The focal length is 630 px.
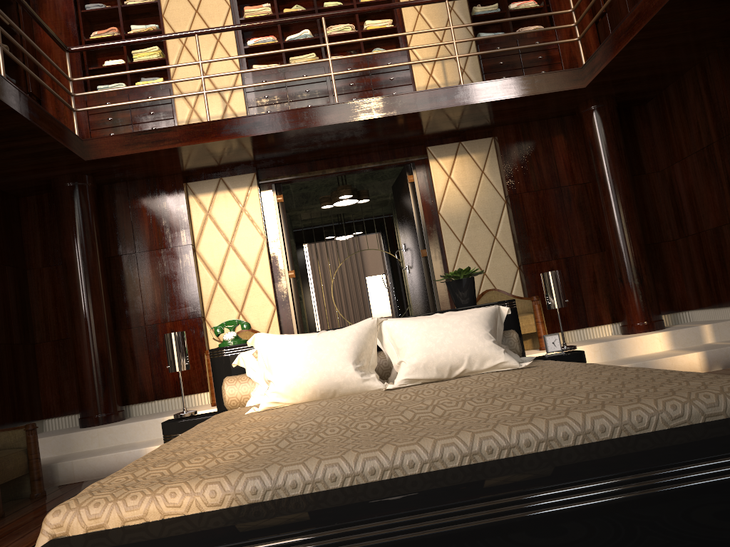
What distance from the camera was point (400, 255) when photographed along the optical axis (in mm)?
7338

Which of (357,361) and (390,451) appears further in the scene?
(357,361)

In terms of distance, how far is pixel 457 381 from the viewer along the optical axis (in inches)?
82.7

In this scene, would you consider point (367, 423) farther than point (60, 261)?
No

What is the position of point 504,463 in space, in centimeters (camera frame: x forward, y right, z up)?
(113, 25, -34)

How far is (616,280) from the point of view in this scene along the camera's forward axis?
508cm

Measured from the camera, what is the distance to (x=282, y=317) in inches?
214

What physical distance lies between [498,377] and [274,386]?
82cm

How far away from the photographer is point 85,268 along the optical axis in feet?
15.8

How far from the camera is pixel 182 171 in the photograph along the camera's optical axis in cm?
525

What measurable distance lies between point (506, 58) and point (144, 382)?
4193 mm

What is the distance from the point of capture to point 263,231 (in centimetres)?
537

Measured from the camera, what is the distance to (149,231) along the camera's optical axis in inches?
206

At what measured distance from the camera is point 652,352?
4642 millimetres

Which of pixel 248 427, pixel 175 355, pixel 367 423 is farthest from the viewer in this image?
pixel 175 355

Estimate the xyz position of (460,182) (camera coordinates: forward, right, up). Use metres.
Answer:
(5.48, 0.83, 0.79)

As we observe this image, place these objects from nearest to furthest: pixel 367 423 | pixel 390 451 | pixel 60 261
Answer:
1. pixel 390 451
2. pixel 367 423
3. pixel 60 261

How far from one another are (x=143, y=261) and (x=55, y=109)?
5.22 feet

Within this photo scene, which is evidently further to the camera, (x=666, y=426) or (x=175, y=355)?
(x=175, y=355)

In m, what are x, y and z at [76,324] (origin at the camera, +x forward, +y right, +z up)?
(4.77, -2.17, -0.38)

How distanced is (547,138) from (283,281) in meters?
2.60

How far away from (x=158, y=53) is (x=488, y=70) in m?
2.97

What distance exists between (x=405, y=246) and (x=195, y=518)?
203 inches
